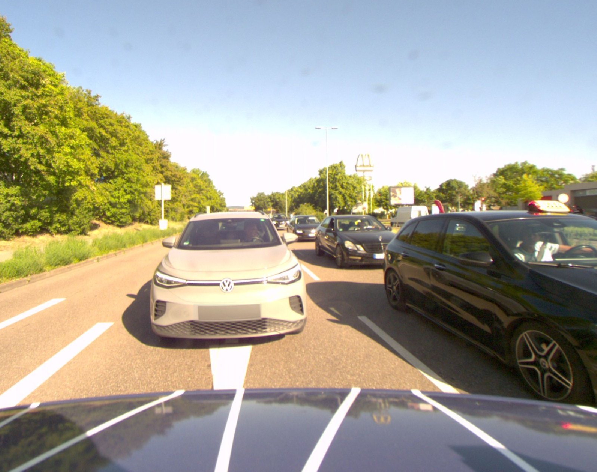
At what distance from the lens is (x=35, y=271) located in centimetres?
805

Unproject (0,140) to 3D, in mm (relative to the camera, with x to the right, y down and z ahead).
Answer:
(-12371, -3944, 12053)

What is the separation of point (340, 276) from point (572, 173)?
79.4 m

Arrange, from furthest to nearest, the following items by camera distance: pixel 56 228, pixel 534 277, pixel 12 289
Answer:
pixel 56 228
pixel 12 289
pixel 534 277

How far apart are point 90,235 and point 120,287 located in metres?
15.4

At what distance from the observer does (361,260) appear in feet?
30.6

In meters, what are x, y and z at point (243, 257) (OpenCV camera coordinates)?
(-0.79, 0.29, 4.56)

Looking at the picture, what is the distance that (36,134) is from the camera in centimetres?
1175

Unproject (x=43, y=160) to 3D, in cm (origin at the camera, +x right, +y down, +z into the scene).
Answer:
(-1249, -364, 1459)

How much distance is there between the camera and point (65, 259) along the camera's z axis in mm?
9302

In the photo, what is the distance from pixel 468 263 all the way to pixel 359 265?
197 inches

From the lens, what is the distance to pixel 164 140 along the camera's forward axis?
4259 centimetres

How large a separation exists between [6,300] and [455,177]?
2854 inches

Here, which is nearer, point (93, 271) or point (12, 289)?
point (12, 289)

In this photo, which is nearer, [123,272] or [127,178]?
[123,272]

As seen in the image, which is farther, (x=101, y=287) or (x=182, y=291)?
(x=101, y=287)

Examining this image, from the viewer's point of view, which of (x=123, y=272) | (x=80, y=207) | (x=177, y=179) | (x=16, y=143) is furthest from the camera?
(x=177, y=179)

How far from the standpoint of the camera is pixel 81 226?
1884 centimetres

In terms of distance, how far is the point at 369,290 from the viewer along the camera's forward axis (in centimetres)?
765

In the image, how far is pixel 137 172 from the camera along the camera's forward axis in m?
27.2

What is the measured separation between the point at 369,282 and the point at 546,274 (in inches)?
165

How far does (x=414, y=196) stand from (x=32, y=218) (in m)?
65.6

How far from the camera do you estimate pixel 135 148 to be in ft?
91.3
